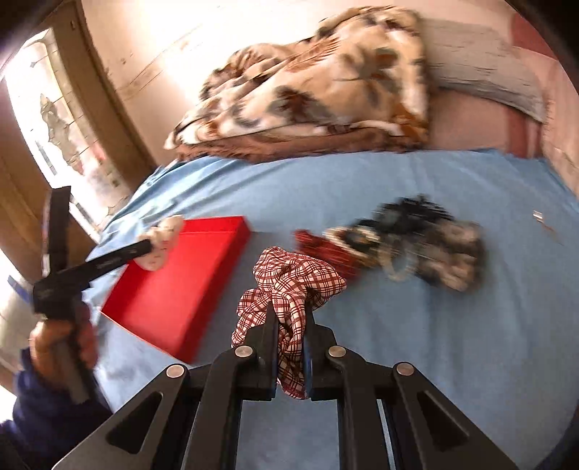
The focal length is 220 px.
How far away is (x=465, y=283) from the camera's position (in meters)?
0.160

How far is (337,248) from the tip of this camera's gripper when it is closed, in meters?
0.147

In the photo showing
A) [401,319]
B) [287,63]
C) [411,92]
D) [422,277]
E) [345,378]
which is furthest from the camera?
[287,63]

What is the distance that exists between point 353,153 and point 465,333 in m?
0.435

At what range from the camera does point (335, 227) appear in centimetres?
31.9

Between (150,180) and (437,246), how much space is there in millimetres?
914

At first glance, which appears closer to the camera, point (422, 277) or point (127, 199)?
point (422, 277)

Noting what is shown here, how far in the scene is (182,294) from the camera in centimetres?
31.1

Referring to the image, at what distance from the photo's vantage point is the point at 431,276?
192mm

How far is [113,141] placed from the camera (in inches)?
32.80

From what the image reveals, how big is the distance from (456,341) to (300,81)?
0.529m

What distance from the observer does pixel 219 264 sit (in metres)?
0.288

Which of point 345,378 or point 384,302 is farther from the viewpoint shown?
point 384,302

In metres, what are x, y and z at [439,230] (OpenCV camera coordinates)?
(0.181, -0.023, 0.215)

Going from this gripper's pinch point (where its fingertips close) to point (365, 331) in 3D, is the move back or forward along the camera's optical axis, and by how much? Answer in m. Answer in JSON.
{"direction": "forward", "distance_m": 0.078}

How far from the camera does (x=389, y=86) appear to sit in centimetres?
33.9

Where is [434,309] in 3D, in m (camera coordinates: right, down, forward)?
(0.159, 0.064, 0.195)

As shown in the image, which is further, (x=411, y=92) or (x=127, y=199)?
(x=127, y=199)

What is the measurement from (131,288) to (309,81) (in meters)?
0.566

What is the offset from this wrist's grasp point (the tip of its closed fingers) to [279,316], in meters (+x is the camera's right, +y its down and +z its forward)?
(-0.004, -0.005, -0.029)

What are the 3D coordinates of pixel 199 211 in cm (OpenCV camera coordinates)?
(-19.4, -8.5, 46.8)

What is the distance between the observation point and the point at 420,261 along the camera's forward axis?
0.203 m

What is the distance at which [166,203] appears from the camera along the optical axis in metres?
0.556

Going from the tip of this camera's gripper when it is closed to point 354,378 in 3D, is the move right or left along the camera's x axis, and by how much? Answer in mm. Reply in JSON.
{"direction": "right", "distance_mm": 22}

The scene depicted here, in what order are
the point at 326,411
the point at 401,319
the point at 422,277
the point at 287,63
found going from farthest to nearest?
1. the point at 287,63
2. the point at 422,277
3. the point at 401,319
4. the point at 326,411

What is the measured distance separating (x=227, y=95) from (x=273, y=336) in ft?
2.160

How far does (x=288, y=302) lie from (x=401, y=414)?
0.071 metres
